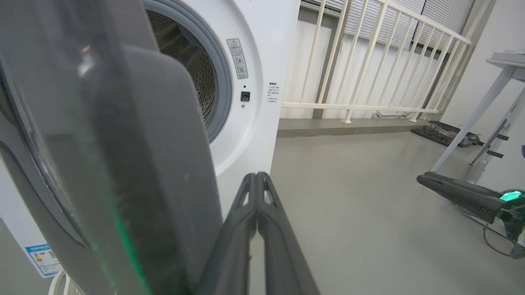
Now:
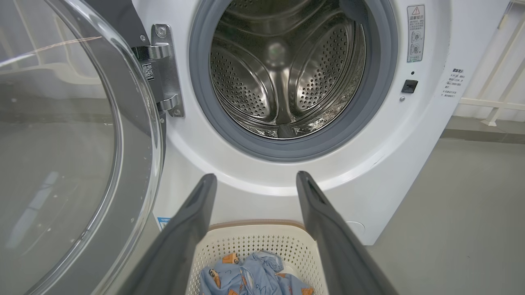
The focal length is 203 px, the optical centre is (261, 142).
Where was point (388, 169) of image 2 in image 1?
[248, 160]
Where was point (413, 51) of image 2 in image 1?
[240, 71]
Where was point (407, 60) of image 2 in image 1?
[238, 77]
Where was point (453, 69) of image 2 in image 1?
[270, 83]
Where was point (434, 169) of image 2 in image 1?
[310, 159]
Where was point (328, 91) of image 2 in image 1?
[207, 104]
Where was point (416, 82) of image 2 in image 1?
[248, 92]
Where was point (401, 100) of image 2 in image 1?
[242, 106]
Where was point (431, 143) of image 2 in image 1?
[272, 136]
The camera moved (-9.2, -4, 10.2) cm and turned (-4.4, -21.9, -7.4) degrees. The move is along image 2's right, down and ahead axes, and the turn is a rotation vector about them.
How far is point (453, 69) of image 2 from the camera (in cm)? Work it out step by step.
Same point in image 1: (270, 83)
Lens distortion: too large to triangulate
Depth ≈ 29.6 cm
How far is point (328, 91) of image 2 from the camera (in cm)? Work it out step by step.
Same point in image 1: (207, 104)
Lens distortion: small
With the camera's turn undone = (207, 104) rotated by (4.4, 21.9, 7.4) degrees = (292, 87)
Parallax in x = 292 − 328 = -36 px
Pixels from centre = 292 − 261 = 31 px
Depth = (focal length × move right − pixels from centre × move ahead) / parallax = (203 × (-9.2) − 31 × 10.2) / (-36) = (-1867.6 − 316.2) / (-36) = -2183.8 / (-36) = 60.7 cm
